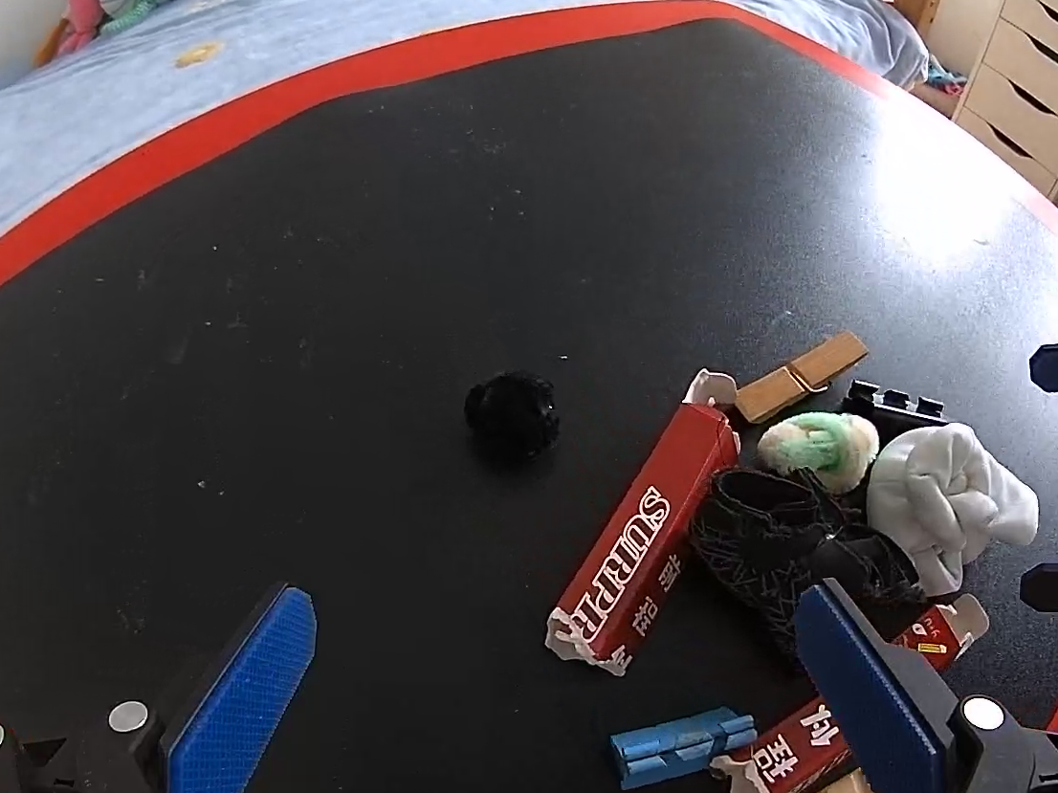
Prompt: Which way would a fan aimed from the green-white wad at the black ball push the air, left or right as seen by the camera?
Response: left

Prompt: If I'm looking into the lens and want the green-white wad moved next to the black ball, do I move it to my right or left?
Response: right

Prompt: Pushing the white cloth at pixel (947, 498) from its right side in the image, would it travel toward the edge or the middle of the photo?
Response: the middle

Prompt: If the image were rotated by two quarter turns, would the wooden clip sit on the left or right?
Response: left

